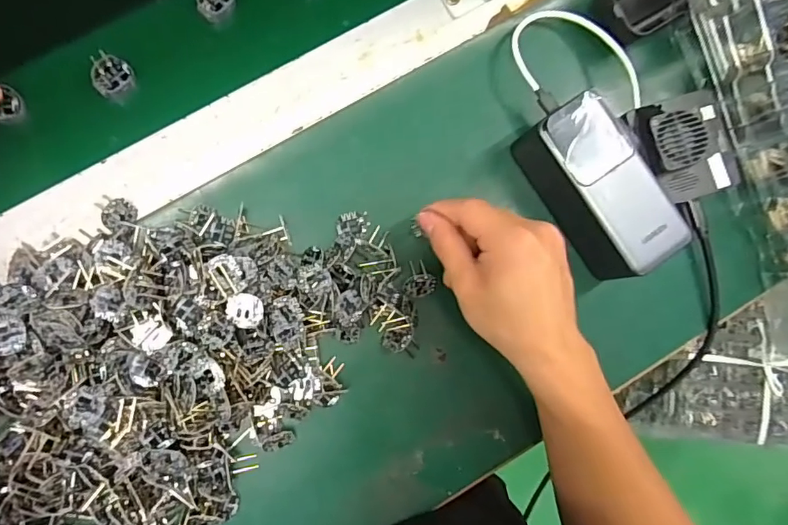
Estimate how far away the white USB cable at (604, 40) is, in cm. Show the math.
Endpoints: (510, 50), (631, 63)
Actual size ≈ 9.5 cm
Apparent size = √((631 − 510)² + (63 − 50)²) = 122 px
Focal length ≈ 510 px
Distance from the camera = focal length × actual size / apparent size = 510 × 9.5 / 122 = 39.7 cm
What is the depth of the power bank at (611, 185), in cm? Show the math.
Endpoints: (547, 114), (652, 271)
Actual size ≈ 14.0 cm
Apparent size = √((652 − 547)² + (271 − 114)²) = 189 px
Distance from the camera = focal length × actual size / apparent size = 510 × 14.0 / 189 = 37.8 cm
